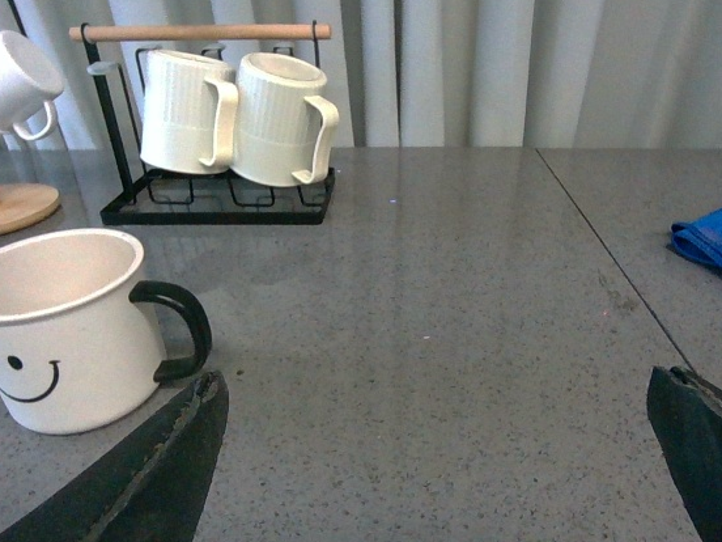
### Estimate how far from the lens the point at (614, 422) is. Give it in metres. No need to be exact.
0.29 m from the camera.

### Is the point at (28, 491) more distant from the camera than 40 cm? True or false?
False

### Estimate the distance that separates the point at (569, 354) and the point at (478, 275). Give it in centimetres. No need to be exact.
Around 11 cm.

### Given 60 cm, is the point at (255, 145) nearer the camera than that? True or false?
True

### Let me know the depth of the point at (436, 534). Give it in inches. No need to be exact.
About 9 in from the camera.

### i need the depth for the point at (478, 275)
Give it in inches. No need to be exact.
It's roughly 17 in from the lens.

